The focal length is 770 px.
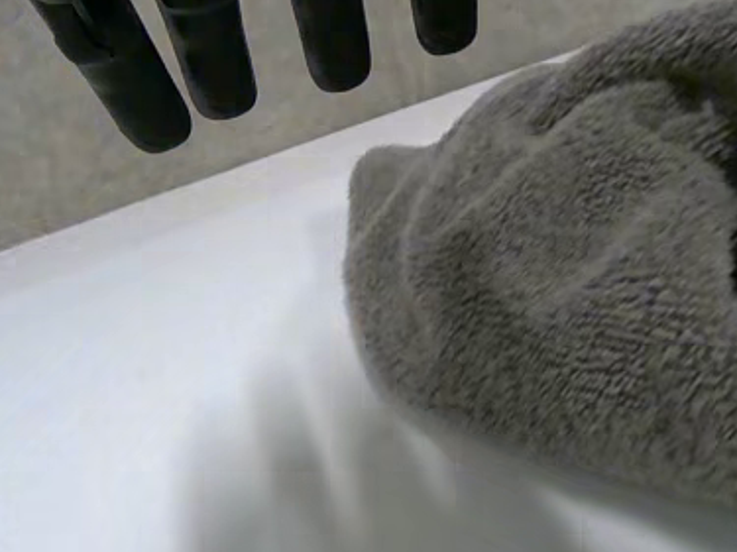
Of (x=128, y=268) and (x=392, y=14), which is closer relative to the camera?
(x=128, y=268)

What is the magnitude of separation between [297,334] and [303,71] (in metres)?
0.41

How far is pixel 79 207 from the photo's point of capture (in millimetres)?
679

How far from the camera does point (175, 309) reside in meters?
0.40

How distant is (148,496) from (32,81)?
0.49 metres

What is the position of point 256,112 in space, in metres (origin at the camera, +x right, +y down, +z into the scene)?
(-0.094, -0.139, 0.688)

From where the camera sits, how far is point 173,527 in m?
0.23

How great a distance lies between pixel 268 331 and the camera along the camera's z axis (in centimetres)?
34.1

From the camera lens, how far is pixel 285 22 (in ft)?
2.20

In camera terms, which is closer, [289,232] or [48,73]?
[289,232]

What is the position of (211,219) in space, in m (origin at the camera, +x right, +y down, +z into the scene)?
(-0.105, -0.038, 0.544)

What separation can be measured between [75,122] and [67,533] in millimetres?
479

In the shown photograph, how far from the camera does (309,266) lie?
0.40m

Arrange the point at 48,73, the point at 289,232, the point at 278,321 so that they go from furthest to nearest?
the point at 48,73, the point at 289,232, the point at 278,321

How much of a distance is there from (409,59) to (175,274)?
34.4 cm

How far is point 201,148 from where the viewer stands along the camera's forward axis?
0.69m

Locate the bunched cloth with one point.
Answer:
[614, 293]

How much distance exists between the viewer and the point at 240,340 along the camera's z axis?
1.119 feet
